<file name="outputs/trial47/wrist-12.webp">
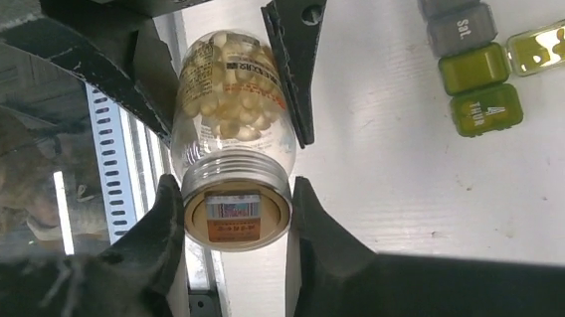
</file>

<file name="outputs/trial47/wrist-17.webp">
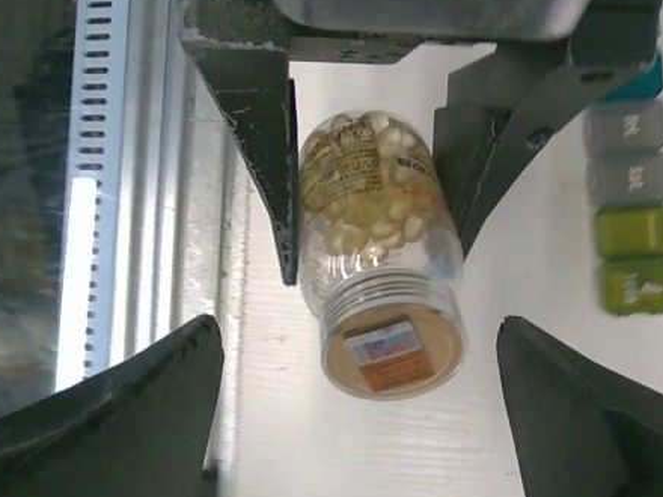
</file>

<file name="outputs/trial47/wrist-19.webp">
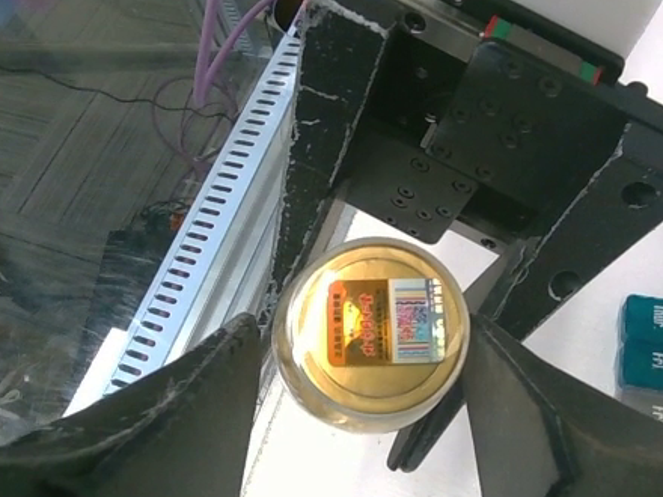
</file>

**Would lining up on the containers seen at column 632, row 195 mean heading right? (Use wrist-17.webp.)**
yes

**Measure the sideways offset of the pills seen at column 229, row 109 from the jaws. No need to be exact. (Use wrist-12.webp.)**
left: 6 mm

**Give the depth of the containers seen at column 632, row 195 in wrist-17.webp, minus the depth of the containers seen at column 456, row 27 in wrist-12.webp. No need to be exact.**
48 mm

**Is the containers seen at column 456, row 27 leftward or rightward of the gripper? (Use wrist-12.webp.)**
right

